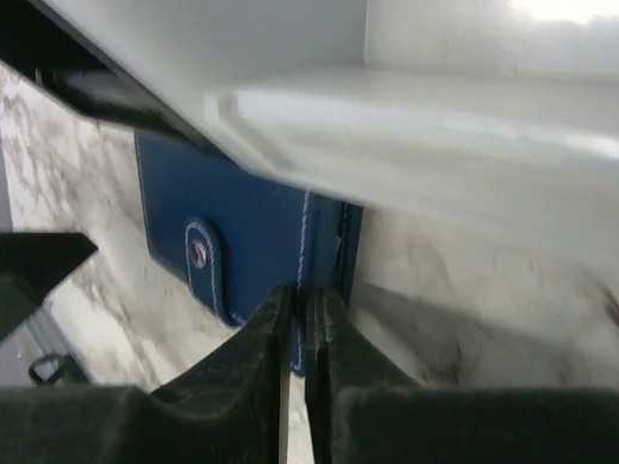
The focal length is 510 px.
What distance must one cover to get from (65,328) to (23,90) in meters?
0.200

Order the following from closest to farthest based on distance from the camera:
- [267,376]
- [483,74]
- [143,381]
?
[267,376], [483,74], [143,381]

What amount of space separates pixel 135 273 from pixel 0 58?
140 mm

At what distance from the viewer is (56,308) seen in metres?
0.460

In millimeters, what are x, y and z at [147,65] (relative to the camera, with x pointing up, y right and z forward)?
(31, -30, 97)

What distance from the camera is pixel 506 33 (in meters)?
0.104

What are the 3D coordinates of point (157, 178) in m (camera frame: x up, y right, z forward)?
(0.019, -0.055, 0.190)

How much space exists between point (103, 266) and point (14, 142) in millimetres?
197

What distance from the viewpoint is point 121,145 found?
0.890 feet

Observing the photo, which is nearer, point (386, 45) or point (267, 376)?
point (267, 376)

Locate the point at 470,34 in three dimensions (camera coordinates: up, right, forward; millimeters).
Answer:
(43, 35, 111)

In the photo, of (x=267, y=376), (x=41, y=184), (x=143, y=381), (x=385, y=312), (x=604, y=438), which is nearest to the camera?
(x=604, y=438)

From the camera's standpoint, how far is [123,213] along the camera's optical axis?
0.289 meters

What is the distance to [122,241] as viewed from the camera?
0.298 meters

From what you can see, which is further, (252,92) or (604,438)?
(252,92)

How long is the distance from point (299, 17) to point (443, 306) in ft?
0.258

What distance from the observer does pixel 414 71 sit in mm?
122

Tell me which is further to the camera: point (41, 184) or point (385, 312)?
point (41, 184)

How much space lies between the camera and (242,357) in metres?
0.091

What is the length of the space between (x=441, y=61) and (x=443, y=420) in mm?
102

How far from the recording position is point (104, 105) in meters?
0.178

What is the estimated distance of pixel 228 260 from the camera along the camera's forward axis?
0.166 metres

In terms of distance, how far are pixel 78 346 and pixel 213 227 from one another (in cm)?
31.9
